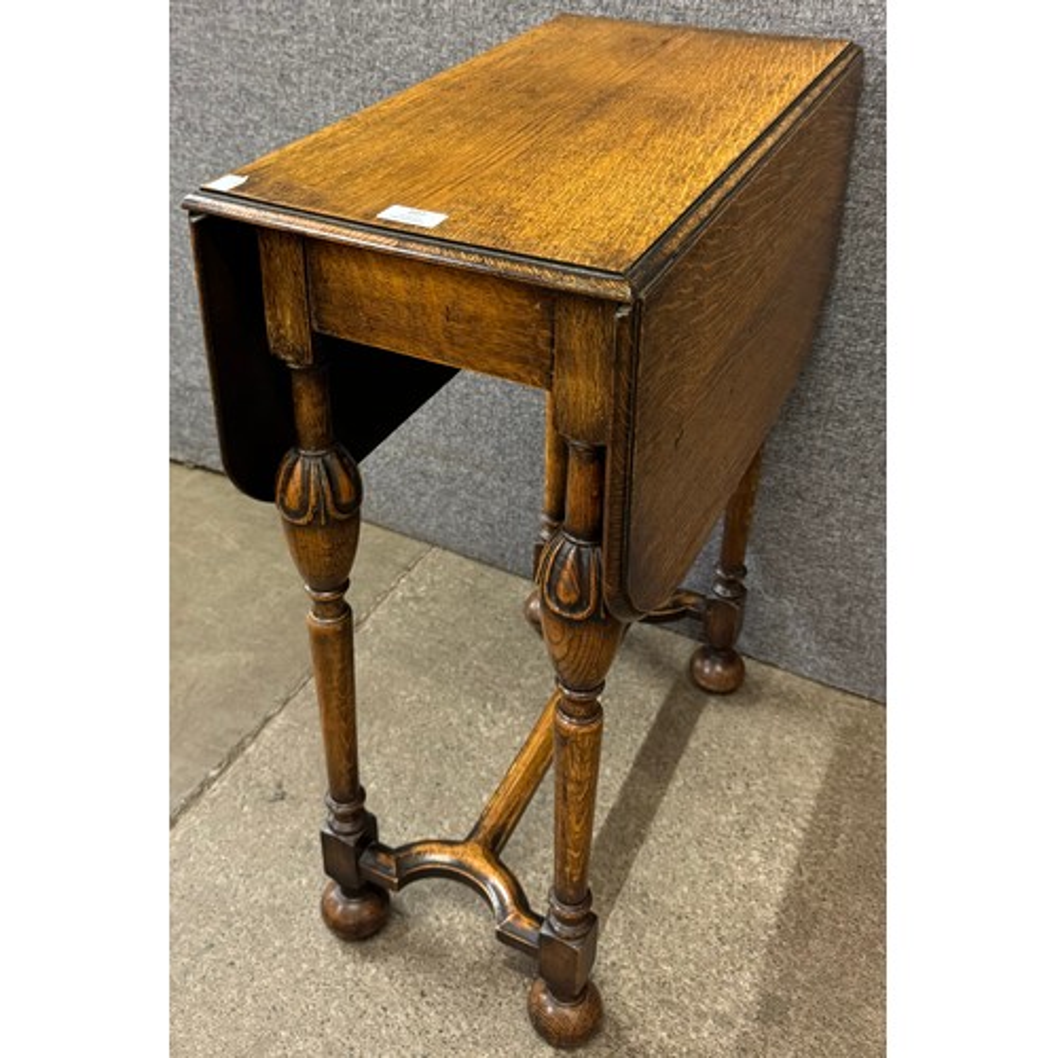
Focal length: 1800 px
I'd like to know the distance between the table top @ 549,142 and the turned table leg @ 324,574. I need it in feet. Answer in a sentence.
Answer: Measured point to point, the table top @ 549,142 and the turned table leg @ 324,574 are 1.4 feet apart.
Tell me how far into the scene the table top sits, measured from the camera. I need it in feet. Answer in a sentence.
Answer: Relative to the camera, the table top sits at a depth of 4.9 feet.
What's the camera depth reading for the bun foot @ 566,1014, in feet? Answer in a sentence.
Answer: The picture puts the bun foot @ 566,1014 at a depth of 5.6 feet.
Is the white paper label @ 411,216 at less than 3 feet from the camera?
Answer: no
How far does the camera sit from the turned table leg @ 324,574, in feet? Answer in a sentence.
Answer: The camera sees the turned table leg @ 324,574 at a depth of 5.2 feet.
